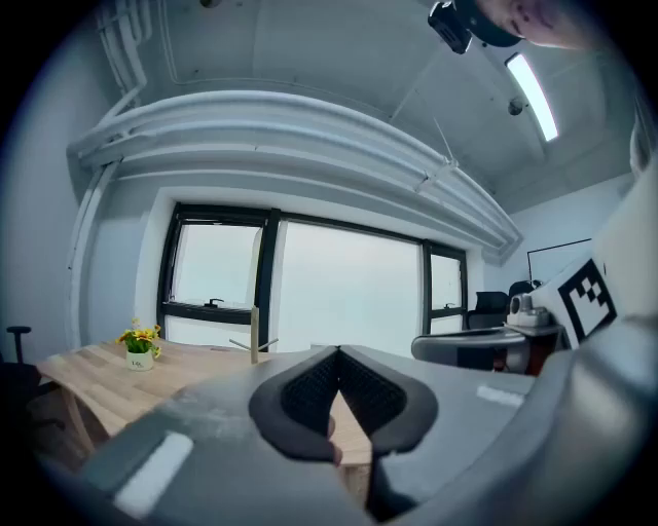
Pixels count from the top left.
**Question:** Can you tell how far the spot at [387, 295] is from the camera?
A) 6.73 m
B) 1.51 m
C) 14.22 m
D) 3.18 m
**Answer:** B

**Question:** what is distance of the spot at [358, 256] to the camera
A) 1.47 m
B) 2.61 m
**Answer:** A

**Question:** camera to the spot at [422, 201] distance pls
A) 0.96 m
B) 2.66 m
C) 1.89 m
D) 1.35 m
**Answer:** D

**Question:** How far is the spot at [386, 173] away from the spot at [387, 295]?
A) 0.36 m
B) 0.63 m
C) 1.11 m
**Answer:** C

